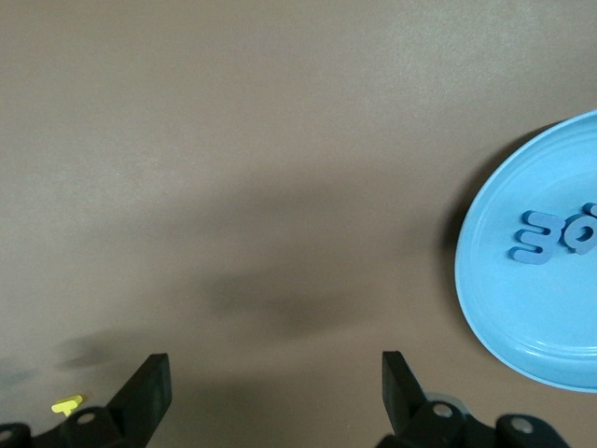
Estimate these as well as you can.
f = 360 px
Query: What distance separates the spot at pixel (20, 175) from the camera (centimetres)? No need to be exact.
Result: Roughly 31 cm.
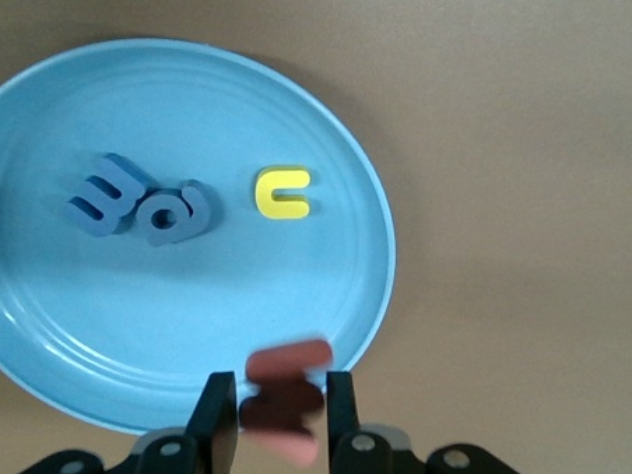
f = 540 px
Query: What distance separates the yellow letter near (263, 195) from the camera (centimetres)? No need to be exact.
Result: Roughly 24 cm.
